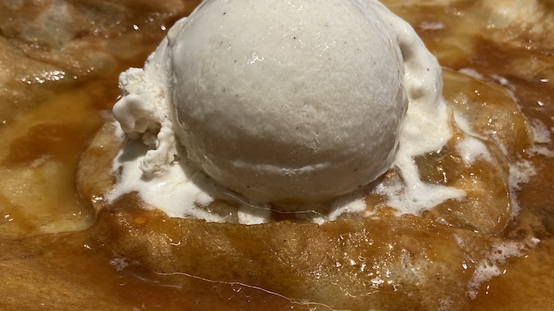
the surface at (455, 32) or the scoop of vanilla ice cream farther away: the surface at (455, 32)
the surface at (308, 72) depth value: 18.2 cm
estimated 3D distance, the surface at (308, 72) to the scoop of vanilla ice cream located at (287, 91): 0.6 cm
lens-to-surface at (373, 299) distance: 18.0 cm
the surface at (297, 23) camera range: 18.4 cm
the surface at (373, 299) to the surface at (297, 23) straight line: 6.0 cm
